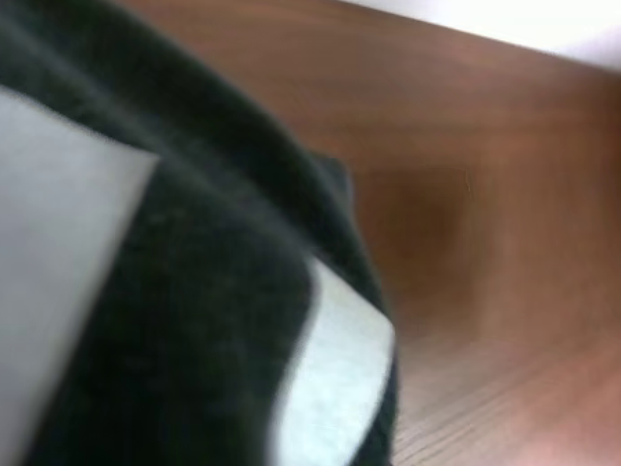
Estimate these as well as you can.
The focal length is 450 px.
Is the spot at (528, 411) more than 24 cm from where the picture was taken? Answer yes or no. Yes.
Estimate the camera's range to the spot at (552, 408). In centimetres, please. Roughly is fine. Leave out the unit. 57
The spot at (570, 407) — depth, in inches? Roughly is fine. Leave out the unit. 24
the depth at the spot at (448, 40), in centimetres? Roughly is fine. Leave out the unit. 50
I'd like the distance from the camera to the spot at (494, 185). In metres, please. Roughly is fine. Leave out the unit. 0.53
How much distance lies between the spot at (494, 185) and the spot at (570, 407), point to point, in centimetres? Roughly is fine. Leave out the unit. 32
